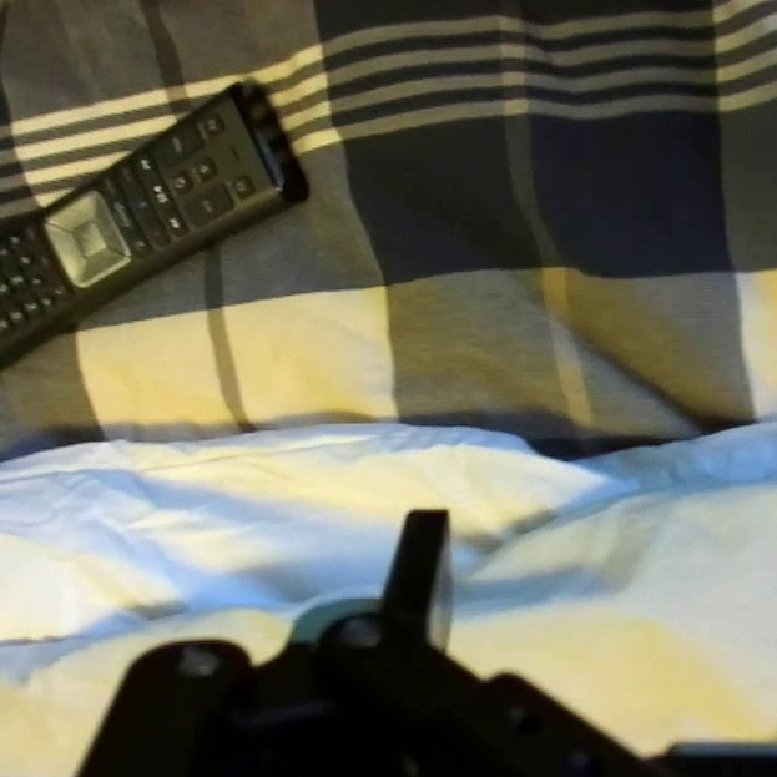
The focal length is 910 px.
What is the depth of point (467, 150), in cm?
35.4
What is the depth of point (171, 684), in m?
0.104
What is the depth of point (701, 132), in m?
0.336
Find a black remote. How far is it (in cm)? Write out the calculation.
Pixel: (121, 230)
Edges: (88, 181), (143, 280)
Apparent size = sqrt((143 - 88)**2 + (280 - 181)**2) = 113 px
Actual size ~ 4.7 cm
Depth = focal length * actual size / apparent size = 910 * 4.7 / 113 = 37.8 cm
